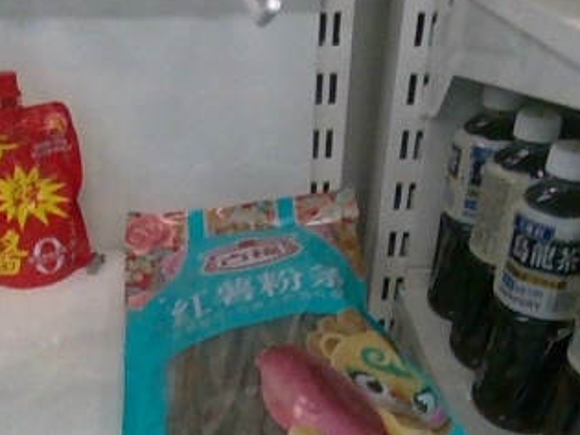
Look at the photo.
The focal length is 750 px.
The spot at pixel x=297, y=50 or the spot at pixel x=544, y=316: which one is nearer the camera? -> the spot at pixel x=544, y=316
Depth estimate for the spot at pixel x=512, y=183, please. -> approximately 53.5 cm
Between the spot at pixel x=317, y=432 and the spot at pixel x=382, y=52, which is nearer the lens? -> the spot at pixel x=317, y=432
